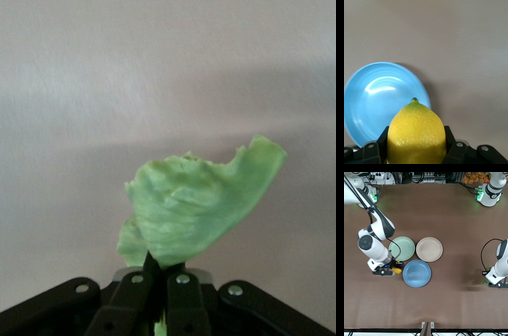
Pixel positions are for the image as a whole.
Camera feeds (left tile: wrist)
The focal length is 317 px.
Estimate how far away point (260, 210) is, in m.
0.22
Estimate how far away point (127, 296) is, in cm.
10.8
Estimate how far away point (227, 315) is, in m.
0.11
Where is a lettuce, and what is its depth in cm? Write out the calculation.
Location: (197, 203)
Edges: (190, 153), (211, 243)
Span in pixels = √((211 - 190)² + (243 - 153)²) = 92 px
True span ≈ 4.0 cm
Depth = focal length × true span / span in pixels = 317 × 4.0 / 92 = 13.8 cm
